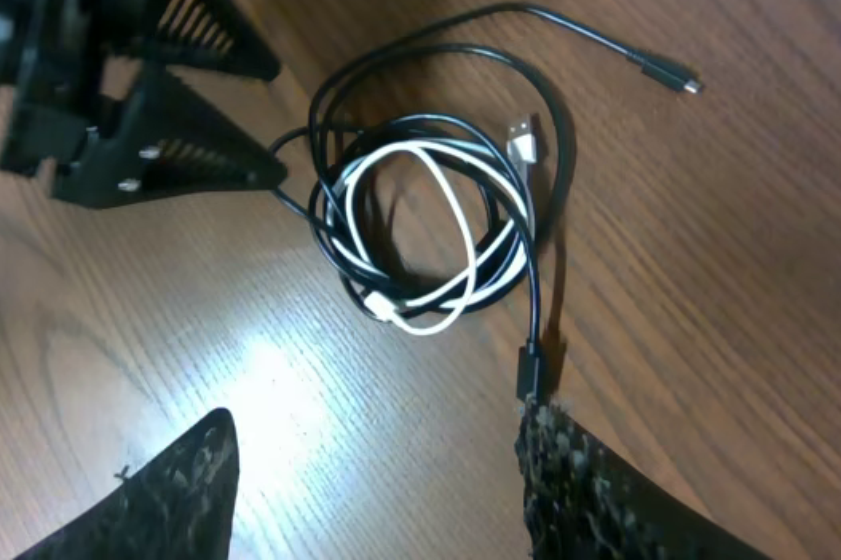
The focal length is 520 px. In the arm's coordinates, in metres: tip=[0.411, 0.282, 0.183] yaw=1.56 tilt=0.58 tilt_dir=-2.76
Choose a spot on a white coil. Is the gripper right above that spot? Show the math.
White coil: at (422, 331)
Spot straight below the gripper: (451, 371)
Offset right in the image ≈ -0.015 m
Offset up in the image ≈ 0.022 m
Image right, in the arm's axes = (cos(yaw), sin(yaw)) = (cos(1.56), sin(1.56)) = (0.011, 1.000)
Image up, in the arm's axes = (-sin(yaw), cos(yaw)) = (-1.000, 0.011)
Move = offset right × image right + offset up × image up = -0.015 × (0.011, 1.000) + 0.022 × (-1.000, 0.011) = (-0.022, -0.015) m
Goal = tip + move = (0.411, 0.282) + (-0.022, -0.015) = (0.389, 0.267) m
Distance to move = √((-0.022)² + (-0.015)²) = 0.027 m
Lined up (within 0.02 m)? 0.027 ≥ 0.02, so no
